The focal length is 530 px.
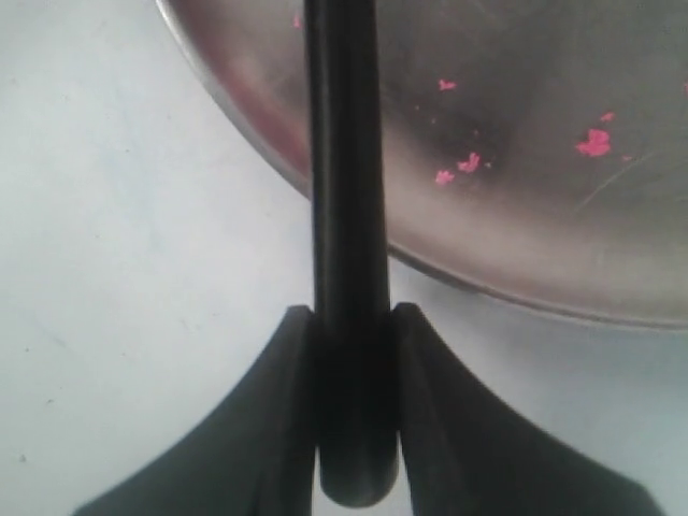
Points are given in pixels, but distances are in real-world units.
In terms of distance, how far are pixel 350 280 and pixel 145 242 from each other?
89mm

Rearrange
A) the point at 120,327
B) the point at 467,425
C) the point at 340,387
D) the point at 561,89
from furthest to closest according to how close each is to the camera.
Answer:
the point at 120,327 > the point at 561,89 > the point at 340,387 > the point at 467,425

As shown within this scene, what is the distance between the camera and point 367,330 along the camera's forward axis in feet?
0.359

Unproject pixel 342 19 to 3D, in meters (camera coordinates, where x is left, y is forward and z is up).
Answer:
(0.000, 0.112, 0.046)

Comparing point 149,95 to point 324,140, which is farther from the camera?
point 149,95

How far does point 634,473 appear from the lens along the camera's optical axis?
15.0 cm

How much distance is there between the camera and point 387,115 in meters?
0.143

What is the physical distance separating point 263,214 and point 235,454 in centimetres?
9.8

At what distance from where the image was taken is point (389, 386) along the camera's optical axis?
0.359ft

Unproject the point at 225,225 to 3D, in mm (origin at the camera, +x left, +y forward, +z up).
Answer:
(36, 163, 4)

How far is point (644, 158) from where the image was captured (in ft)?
0.435

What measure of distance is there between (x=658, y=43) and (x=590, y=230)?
4.7 centimetres

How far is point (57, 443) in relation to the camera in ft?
0.631

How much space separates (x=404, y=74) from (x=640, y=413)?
11.3cm

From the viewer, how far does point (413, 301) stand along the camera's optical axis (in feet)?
0.507

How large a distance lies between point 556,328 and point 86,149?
151 mm

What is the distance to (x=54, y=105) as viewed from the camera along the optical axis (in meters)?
0.168

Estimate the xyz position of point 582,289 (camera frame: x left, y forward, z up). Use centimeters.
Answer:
(-6.1, 13.6, -1.3)

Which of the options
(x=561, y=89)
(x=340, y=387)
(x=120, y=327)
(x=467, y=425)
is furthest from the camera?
(x=120, y=327)

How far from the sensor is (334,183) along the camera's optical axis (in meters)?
0.111

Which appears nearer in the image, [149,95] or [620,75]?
[620,75]

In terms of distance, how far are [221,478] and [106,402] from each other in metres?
0.141
